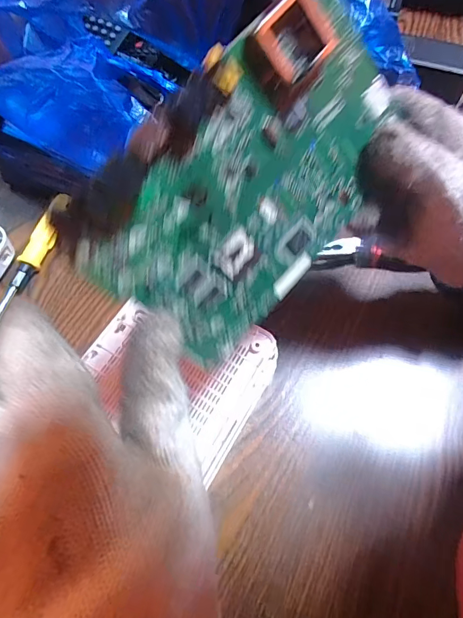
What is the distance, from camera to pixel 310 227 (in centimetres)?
20.6

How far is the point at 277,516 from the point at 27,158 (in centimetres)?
36.9

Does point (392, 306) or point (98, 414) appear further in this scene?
point (392, 306)

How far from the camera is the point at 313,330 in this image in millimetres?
344

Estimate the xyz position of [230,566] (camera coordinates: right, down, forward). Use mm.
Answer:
(0, 162, 282)

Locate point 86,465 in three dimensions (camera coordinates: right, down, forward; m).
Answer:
(-0.042, 0.044, 0.124)

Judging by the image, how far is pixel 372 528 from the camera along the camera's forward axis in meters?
0.284

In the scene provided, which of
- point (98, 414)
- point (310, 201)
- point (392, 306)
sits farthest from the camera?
point (392, 306)

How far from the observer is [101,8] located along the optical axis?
295 mm

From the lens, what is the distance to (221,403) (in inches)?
11.64

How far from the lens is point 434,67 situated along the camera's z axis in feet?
1.336

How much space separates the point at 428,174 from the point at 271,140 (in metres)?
0.081

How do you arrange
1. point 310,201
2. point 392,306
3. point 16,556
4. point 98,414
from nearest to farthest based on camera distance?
point 16,556
point 98,414
point 310,201
point 392,306

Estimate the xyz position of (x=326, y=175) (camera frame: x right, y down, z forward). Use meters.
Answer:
(0.048, -0.068, 0.198)

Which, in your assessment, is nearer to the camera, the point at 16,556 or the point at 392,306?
the point at 16,556

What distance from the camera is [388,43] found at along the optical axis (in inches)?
12.79

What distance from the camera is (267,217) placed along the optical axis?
194 mm

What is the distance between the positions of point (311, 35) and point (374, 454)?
0.271 meters

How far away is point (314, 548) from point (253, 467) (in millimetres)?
61

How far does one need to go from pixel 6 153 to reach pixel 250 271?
31.6cm

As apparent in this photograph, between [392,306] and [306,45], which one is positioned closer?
[306,45]

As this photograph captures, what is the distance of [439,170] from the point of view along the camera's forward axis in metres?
0.192

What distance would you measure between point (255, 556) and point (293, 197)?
232mm
